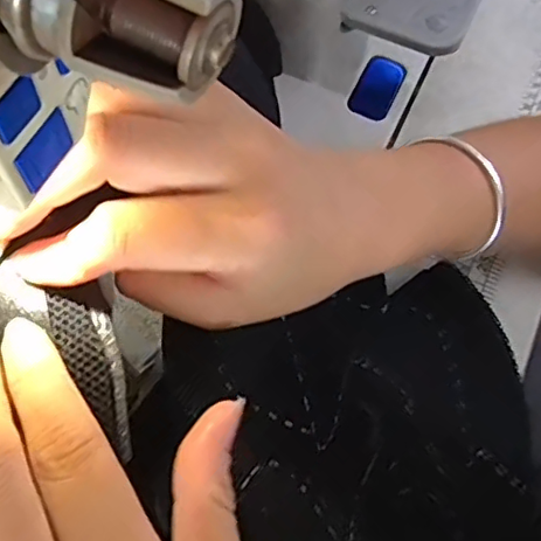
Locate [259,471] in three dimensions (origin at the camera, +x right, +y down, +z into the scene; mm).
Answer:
(-4, 74, 264)

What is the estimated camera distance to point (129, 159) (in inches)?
6.66

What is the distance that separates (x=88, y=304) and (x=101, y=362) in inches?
0.70

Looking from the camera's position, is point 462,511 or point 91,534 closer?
point 91,534

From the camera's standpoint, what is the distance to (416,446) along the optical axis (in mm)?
332

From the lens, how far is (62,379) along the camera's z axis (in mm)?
181

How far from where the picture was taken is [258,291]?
0.206 m

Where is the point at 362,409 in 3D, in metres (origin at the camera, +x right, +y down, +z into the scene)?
(0.045, 0.065, 0.336)

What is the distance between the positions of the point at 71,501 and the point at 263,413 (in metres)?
0.112

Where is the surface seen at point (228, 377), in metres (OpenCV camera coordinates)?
(-0.015, 0.038, 0.250)

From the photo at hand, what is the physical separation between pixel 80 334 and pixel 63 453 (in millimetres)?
43

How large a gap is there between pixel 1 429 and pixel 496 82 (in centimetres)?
40.1

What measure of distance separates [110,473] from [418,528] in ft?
0.626

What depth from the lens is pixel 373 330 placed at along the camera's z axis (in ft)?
1.164

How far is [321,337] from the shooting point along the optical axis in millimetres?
295

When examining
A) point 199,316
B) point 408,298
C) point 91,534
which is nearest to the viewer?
point 91,534

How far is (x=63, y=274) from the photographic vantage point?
0.193m

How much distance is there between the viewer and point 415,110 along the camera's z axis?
17.51 inches

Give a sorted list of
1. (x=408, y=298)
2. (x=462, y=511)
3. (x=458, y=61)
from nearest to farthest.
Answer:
(x=462, y=511), (x=408, y=298), (x=458, y=61)

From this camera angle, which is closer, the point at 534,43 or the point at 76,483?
the point at 76,483

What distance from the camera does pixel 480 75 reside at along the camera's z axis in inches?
17.82

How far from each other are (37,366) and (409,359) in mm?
214

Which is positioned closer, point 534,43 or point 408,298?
point 408,298
